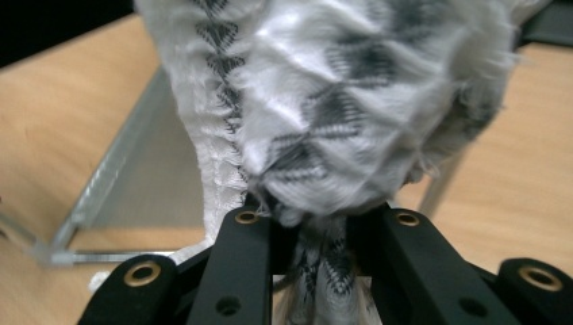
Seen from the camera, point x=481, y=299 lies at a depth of 5 cm.
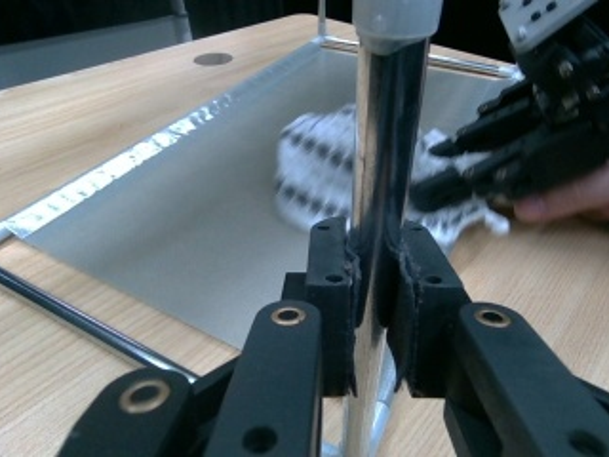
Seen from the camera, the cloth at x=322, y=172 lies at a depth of 31 cm.
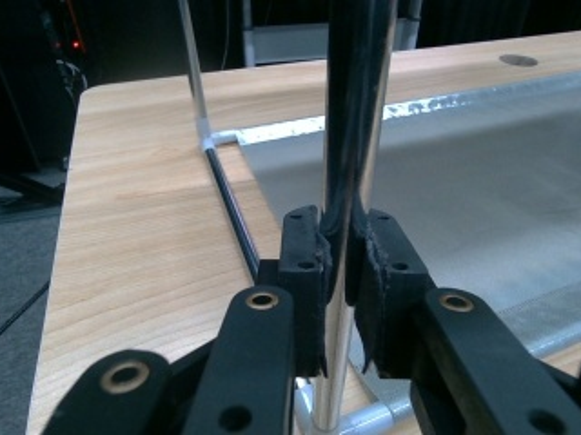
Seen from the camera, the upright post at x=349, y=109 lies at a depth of 7 cm.
